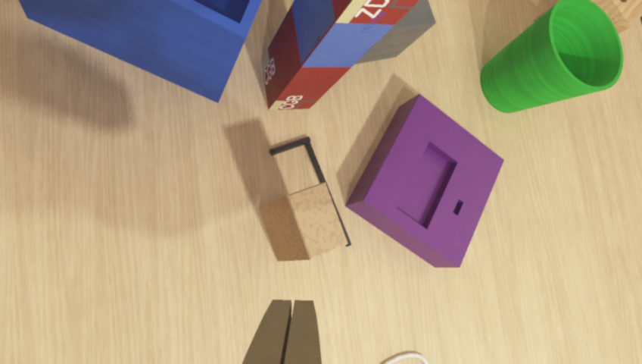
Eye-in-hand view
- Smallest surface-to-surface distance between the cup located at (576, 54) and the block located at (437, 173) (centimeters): 5
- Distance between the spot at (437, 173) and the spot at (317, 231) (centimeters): 13
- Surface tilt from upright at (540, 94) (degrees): 8
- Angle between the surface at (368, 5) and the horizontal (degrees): 90
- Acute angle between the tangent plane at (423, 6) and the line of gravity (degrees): 90
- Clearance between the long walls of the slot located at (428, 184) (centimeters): 3
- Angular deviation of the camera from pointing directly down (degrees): 24
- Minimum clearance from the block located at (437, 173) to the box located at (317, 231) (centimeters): 4
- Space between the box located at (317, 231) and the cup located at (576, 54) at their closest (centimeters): 19
